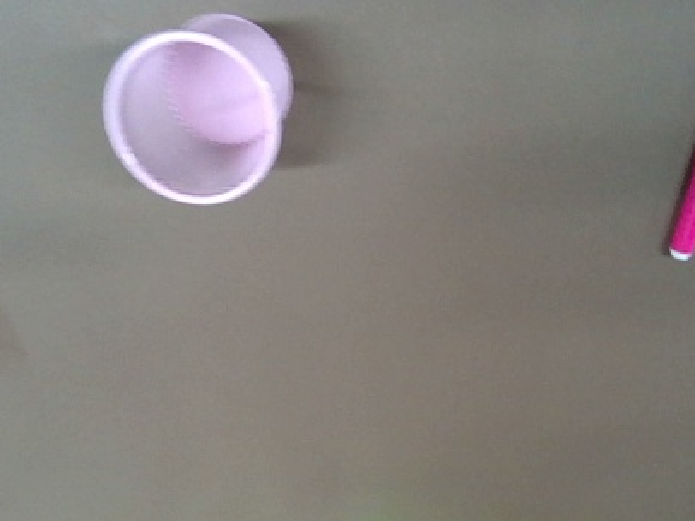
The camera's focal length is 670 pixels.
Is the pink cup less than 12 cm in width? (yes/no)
yes
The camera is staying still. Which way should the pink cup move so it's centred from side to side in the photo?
right
